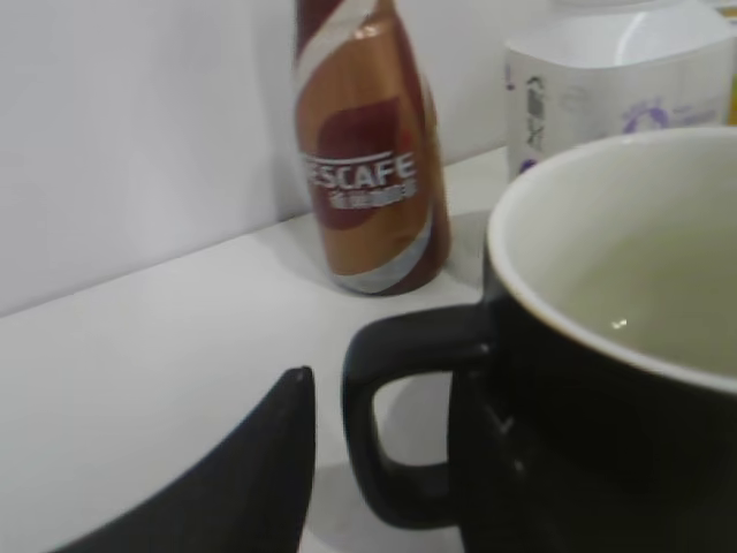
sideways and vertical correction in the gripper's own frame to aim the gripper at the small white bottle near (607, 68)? 2.5 in right, 2.7 in up
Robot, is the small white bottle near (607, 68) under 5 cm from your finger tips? no
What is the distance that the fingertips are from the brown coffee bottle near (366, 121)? 4.6 in
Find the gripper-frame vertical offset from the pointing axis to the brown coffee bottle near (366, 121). 1.9 in up
